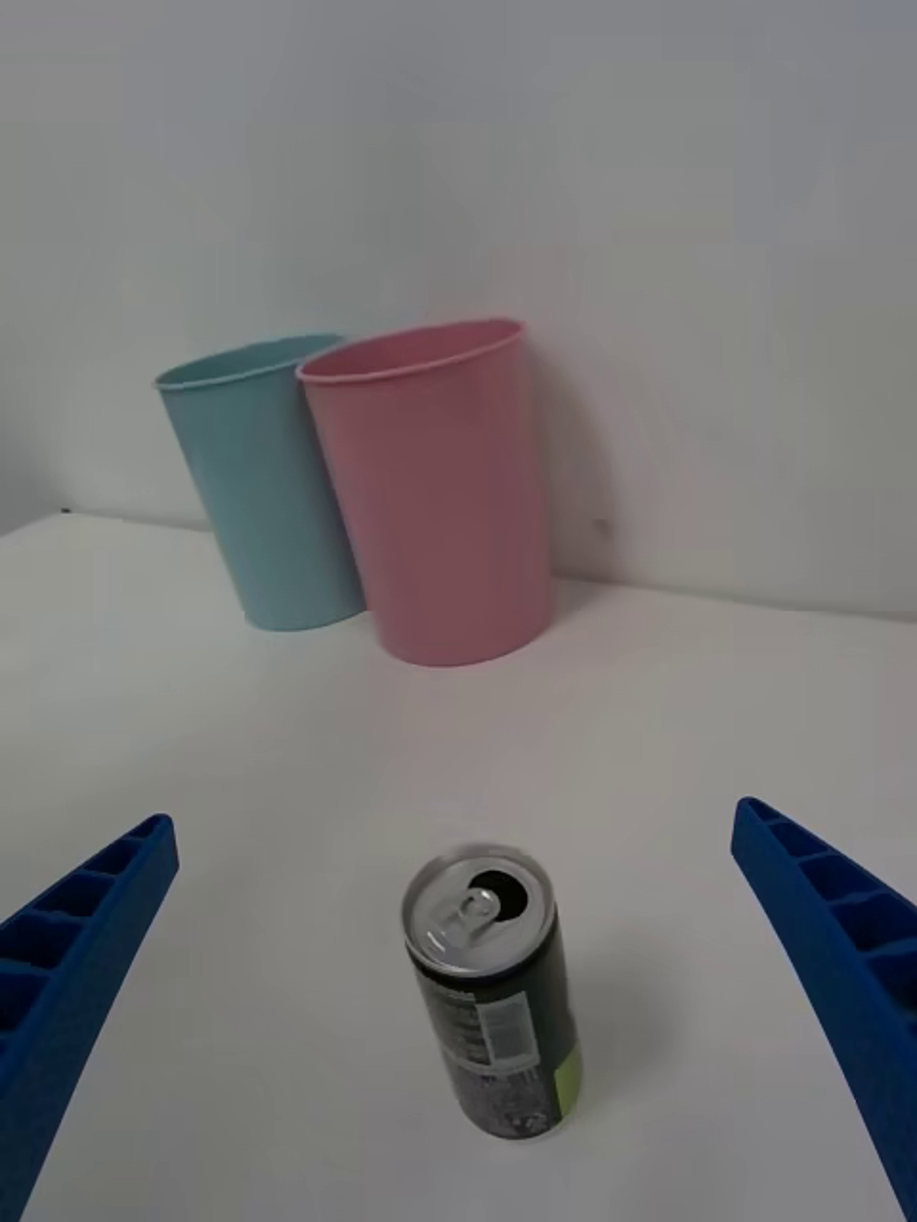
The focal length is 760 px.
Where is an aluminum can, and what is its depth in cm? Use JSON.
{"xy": [490, 988], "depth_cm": 23.1}
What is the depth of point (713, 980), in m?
0.317
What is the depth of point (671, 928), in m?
0.343
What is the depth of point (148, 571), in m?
0.848
